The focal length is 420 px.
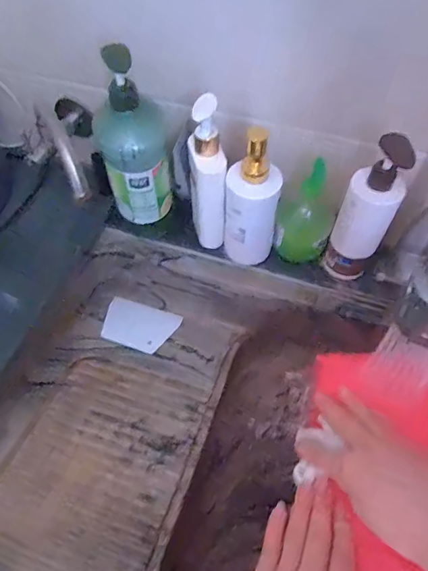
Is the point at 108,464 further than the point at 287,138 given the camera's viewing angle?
No

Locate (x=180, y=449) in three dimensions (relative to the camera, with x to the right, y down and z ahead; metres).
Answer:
(-0.045, 0.220, 0.563)

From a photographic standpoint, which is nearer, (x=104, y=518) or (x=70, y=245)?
(x=104, y=518)

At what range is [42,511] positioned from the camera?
1.633 feet

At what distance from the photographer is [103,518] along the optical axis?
19.68 inches

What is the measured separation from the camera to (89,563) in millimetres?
468

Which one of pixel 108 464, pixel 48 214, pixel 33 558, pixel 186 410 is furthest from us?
pixel 48 214

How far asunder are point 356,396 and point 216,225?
0.34m

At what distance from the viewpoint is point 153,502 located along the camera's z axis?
1.695 feet

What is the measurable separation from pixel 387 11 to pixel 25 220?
2.126 feet

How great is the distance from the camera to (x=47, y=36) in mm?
638

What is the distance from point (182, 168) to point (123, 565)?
507mm

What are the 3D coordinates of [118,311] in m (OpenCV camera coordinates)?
(-0.162, 0.044, 0.711)

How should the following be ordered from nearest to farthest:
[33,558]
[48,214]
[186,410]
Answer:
[33,558]
[186,410]
[48,214]

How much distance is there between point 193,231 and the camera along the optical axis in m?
0.67

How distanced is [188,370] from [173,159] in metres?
0.32

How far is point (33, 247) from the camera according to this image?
0.69 meters

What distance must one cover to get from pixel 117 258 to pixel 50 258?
0.11 meters

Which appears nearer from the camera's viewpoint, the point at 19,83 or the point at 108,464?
the point at 108,464

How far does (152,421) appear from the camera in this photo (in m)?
0.59

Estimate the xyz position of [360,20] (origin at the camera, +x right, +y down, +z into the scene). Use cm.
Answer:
(22.8, -41.1, 64.9)

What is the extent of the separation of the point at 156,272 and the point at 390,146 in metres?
0.41

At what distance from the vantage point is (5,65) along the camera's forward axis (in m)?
0.64
